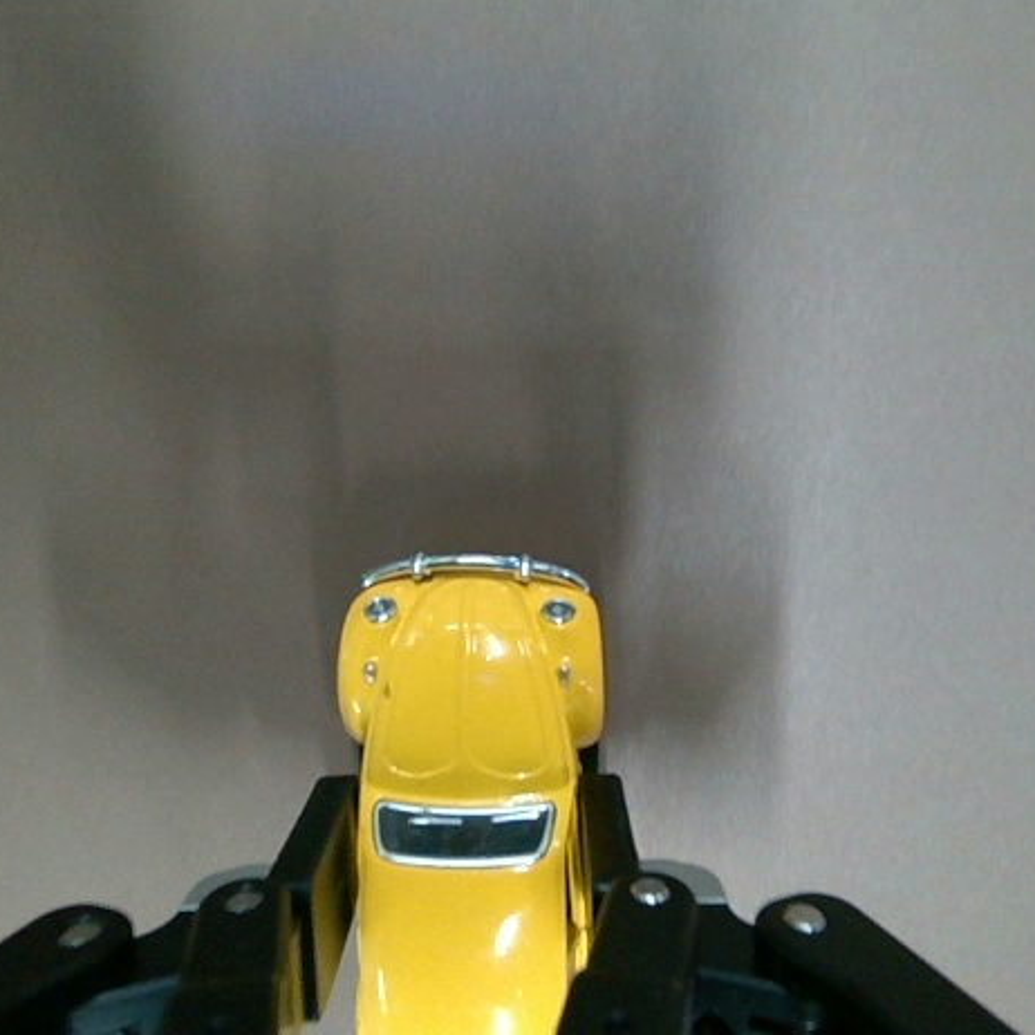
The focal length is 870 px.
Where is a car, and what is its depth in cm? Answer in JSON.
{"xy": [464, 825], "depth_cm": 12.8}
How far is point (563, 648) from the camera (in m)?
0.137
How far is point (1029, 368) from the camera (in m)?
0.154
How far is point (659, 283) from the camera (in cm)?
15.5
